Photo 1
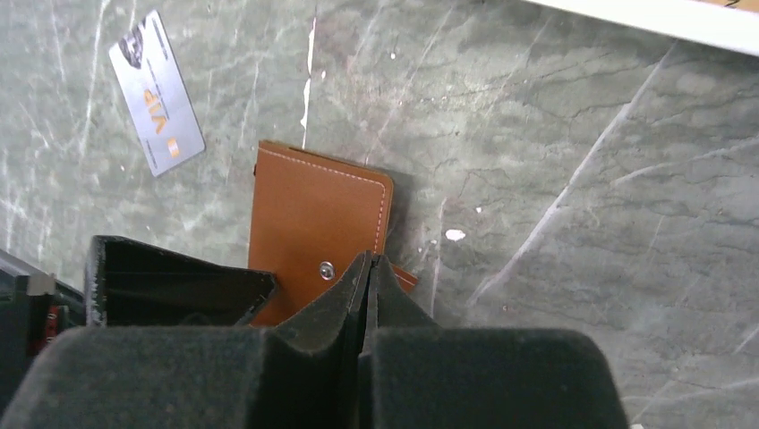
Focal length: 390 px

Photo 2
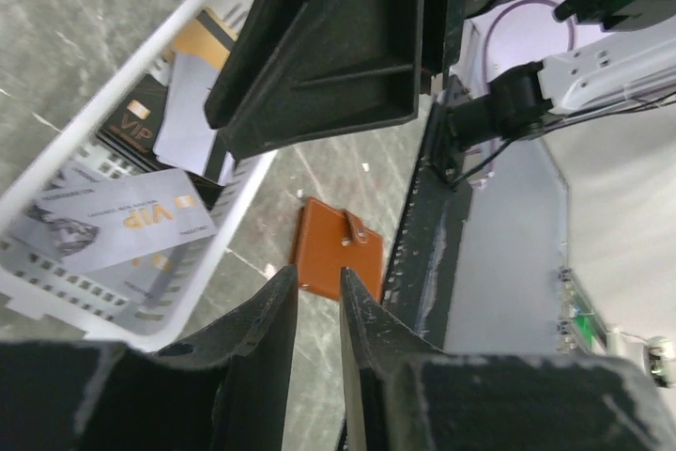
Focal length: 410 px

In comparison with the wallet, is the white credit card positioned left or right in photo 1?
left
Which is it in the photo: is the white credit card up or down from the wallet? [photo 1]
up
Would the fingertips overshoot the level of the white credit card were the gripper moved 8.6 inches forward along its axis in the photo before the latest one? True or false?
true
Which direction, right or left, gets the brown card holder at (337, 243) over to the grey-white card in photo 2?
left
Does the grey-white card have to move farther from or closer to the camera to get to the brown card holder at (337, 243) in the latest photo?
farther
